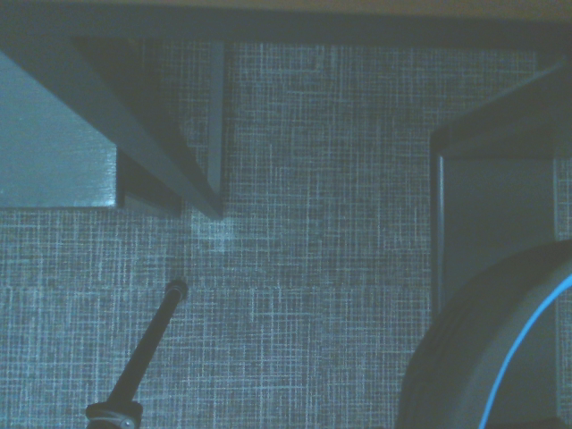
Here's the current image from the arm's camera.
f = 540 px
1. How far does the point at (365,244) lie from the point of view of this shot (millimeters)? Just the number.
816
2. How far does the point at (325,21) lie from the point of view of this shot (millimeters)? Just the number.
89
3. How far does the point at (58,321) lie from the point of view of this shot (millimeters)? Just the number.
780
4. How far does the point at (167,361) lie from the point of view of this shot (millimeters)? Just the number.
788
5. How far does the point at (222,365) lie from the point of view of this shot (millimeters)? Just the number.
794
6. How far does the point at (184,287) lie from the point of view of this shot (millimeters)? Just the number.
788
